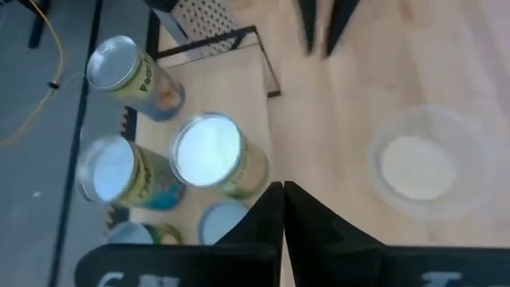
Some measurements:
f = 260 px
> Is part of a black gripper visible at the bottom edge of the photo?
Yes, it is
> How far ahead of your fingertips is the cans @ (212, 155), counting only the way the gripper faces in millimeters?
Around 102 millimeters forward.
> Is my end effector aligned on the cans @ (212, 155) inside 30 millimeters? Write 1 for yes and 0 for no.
0
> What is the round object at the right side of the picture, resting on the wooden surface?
A clear, whitish bowl
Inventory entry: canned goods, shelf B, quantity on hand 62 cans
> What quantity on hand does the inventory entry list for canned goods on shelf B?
62 cans
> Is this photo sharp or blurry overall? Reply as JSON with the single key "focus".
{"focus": "blurry"}
